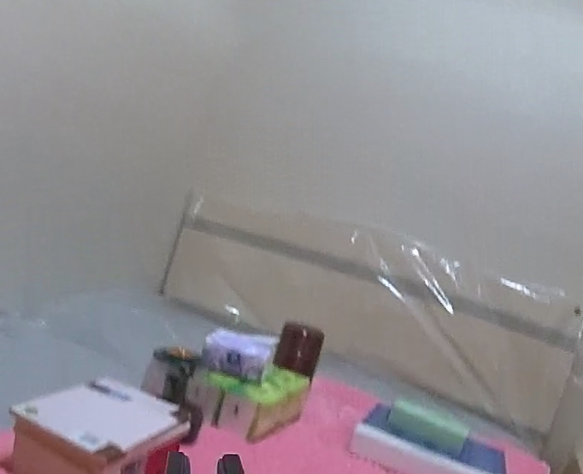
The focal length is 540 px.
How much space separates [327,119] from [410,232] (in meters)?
0.547

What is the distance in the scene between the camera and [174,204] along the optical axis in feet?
7.178

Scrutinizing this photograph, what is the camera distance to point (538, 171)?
1.886 metres

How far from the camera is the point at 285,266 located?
2.118 meters

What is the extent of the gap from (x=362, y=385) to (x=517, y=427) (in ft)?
2.030

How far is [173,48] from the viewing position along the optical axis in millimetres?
1925

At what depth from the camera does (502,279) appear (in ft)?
6.182

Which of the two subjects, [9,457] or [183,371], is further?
[183,371]

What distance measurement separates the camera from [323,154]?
2.144m

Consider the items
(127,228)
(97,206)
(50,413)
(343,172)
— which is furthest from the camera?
(343,172)

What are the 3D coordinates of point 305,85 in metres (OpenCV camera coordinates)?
(0.071, -0.620, 2.188)

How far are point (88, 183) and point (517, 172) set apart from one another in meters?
1.500

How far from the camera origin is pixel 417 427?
1.166m

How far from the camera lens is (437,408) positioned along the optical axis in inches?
68.11

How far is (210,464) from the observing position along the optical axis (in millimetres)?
859

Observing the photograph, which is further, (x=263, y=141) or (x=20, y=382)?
(x=263, y=141)

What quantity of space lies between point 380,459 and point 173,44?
5.162ft

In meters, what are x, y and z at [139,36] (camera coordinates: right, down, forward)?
(-0.488, -0.701, 1.745)

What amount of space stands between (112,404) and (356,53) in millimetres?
1773

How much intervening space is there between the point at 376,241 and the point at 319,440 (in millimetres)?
1056

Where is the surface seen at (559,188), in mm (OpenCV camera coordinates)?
(990, -211, 1859)

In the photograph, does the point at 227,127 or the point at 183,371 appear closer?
the point at 183,371

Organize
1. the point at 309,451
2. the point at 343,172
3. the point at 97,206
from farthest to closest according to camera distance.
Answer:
1. the point at 343,172
2. the point at 97,206
3. the point at 309,451
